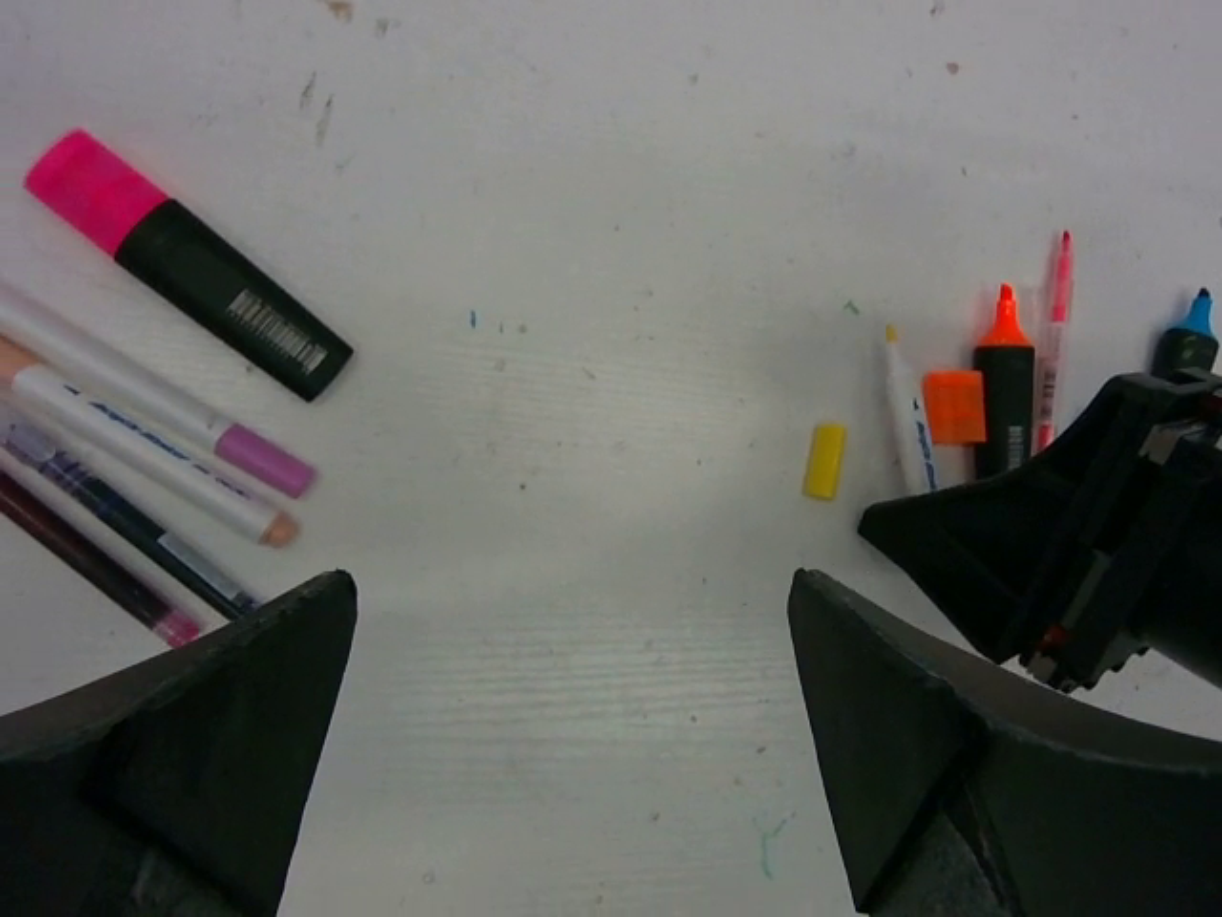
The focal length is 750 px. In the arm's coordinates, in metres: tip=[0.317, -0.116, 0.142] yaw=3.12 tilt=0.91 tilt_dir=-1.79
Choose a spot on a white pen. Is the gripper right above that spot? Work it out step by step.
White pen: pixel (35, 386)
Where the gripper would land: (505, 544)
Offset right in the picture ≈ -0.146 m
Offset up in the picture ≈ 0.051 m
Picture right, in the arm's axes = (cos(yaw), sin(yaw)) = (cos(3.12), sin(3.12)) = (-1.000, 0.022)
Picture up, in the arm's axes = (-sin(yaw), cos(yaw)) = (-0.022, -1.000)
Move = offset right × picture right + offset up × picture up = -0.146 × (-1.000, 0.022) + 0.051 × (-0.022, -1.000) = (0.145, -0.054) m
New position = tip + move = (0.317, -0.116) + (0.145, -0.054) = (0.462, -0.170) m
Length of the move = √(0.145² + (-0.054)²) = 0.155 m
Lined up (within 0.02 m)? 0.155 ≥ 0.02, so no
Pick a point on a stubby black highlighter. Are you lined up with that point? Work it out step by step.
Stubby black highlighter: pixel (125, 214)
Where the gripper would land: (505, 544)
Offset right in the picture ≈ -0.121 m
Offset up in the picture ≈ 0.104 m
Picture right, in the arm's axes = (cos(yaw), sin(yaw)) = (cos(3.12), sin(3.12)) = (-1.000, 0.022)
Picture up, in the arm's axes = (-sin(yaw), cos(yaw)) = (-0.022, -1.000)
Move = offset right × picture right + offset up × picture up = -0.121 × (-1.000, 0.022) + 0.104 × (-0.022, -1.000) = (0.119, -0.107) m
New position = tip + move = (0.317, -0.116) + (0.119, -0.107) = (0.436, -0.223) m
Length of the move = √(0.119² + (-0.107)²) = 0.160 m
Lined up (within 0.02 m)? 0.160 ≥ 0.02, so no
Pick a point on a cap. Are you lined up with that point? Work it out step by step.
Cap: pixel (79, 176)
Where the gripper would land: (505, 544)
Offset right in the picture ≈ -0.133 m
Offset up in the picture ≈ 0.114 m
Picture right, in the arm's axes = (cos(yaw), sin(yaw)) = (cos(3.12), sin(3.12)) = (-1.000, 0.022)
Picture up, in the arm's axes = (-sin(yaw), cos(yaw)) = (-0.022, -1.000)
Move = offset right × picture right + offset up × picture up = -0.133 × (-1.000, 0.022) + 0.114 × (-0.022, -1.000) = (0.130, -0.117) m
New position = tip + move = (0.317, -0.116) + (0.130, -0.117) = (0.447, -0.233) m
Length of the move = √(0.130² + (-0.117)²) = 0.175 m
Lined up (within 0.02 m)? 0.175 ≥ 0.02, so no
